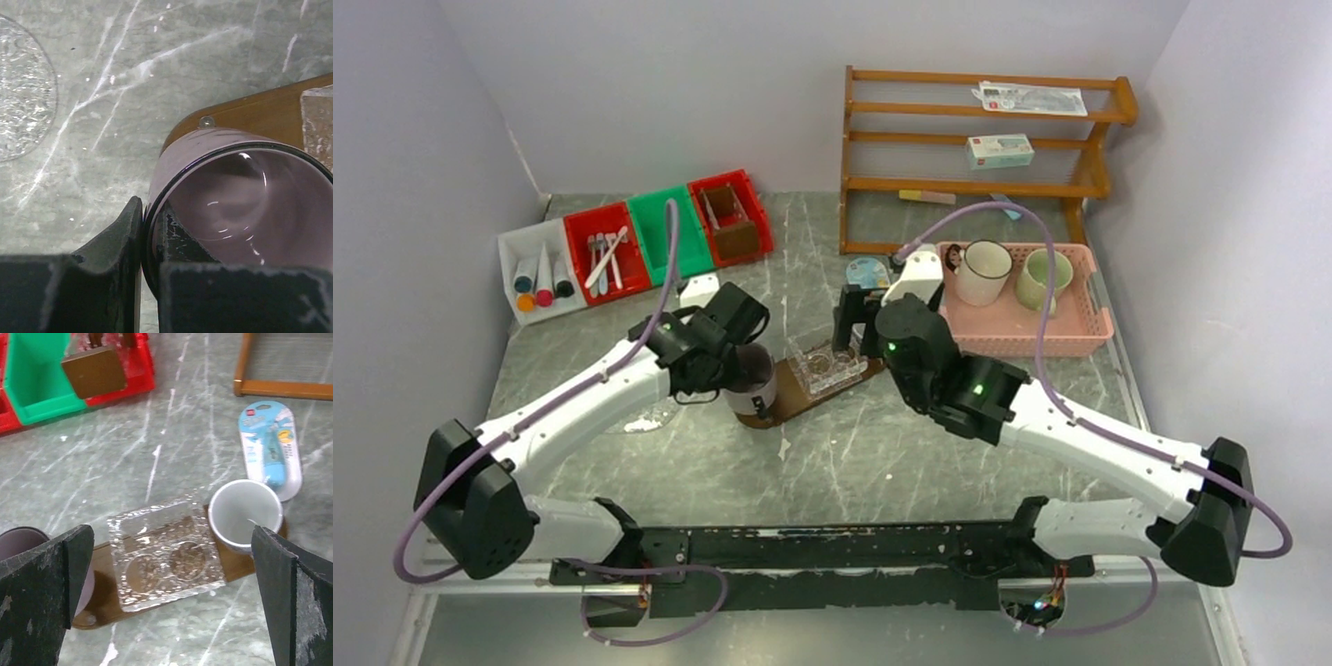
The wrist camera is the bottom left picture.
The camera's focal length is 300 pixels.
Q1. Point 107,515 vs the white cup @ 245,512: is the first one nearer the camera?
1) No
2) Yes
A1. 1

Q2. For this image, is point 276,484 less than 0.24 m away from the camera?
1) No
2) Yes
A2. 1

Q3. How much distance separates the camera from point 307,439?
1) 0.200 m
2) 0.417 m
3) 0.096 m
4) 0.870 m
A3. 2

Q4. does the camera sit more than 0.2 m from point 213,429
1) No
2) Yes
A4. 2

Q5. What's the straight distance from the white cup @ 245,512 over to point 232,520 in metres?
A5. 0.016 m

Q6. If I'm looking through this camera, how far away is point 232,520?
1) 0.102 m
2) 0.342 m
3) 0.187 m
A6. 2

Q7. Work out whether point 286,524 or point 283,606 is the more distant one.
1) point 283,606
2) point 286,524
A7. 2

